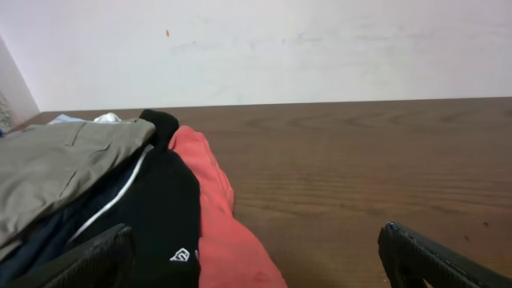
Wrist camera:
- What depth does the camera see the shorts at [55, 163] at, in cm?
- That's 34.1 centimeters.
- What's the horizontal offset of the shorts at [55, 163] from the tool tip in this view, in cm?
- 26.9 centimeters left or so.
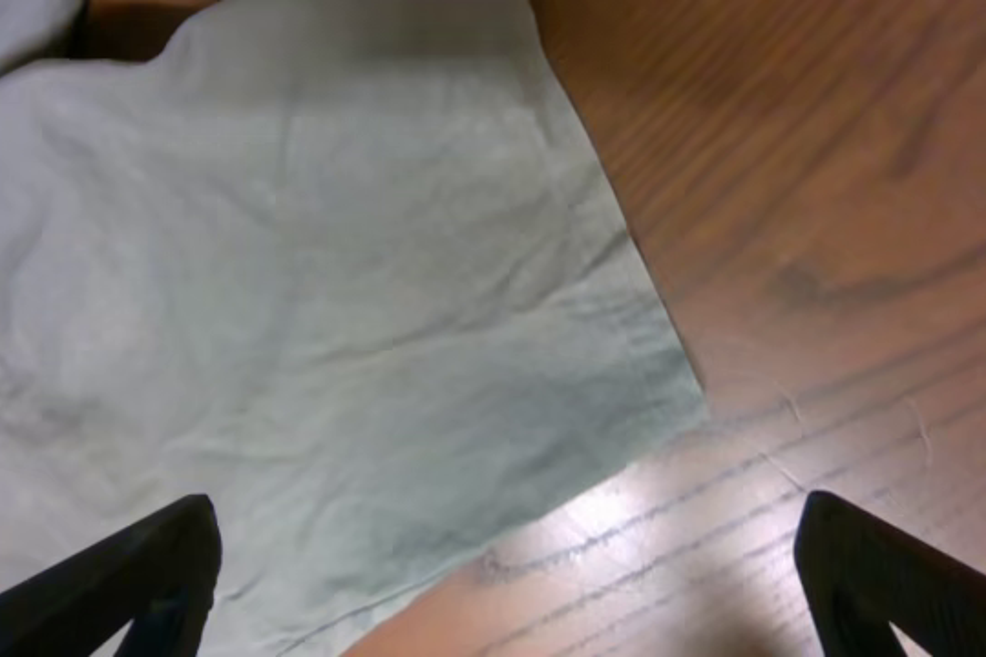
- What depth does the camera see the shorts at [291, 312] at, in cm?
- That's 24.5 centimeters.
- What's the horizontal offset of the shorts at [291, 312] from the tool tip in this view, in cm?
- 8.9 centimeters left or so.
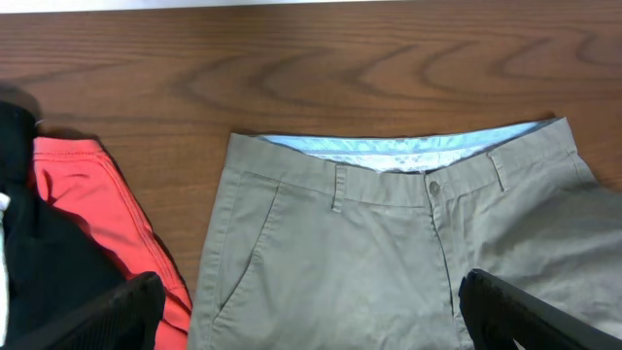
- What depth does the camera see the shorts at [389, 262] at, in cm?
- That's 35.0 centimeters.
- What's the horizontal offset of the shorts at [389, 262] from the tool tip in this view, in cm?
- 8.4 centimeters right or so.
